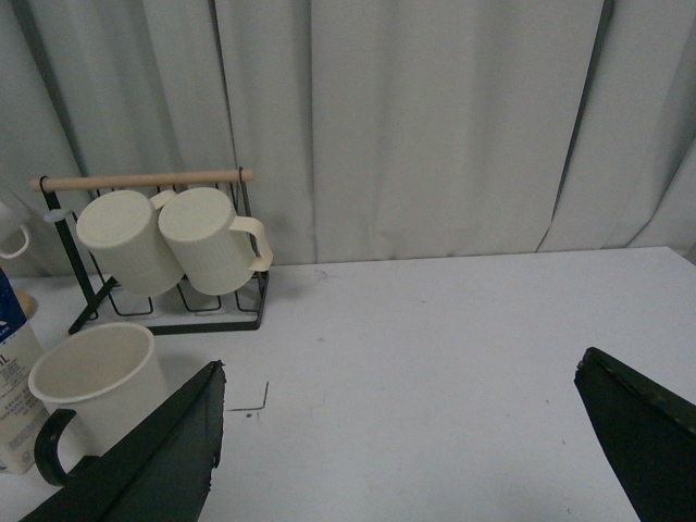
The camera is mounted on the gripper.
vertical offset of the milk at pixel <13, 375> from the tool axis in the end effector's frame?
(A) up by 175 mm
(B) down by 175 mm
B
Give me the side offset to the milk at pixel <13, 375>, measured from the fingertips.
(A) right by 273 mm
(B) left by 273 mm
B
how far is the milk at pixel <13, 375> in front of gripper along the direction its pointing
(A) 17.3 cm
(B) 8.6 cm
A
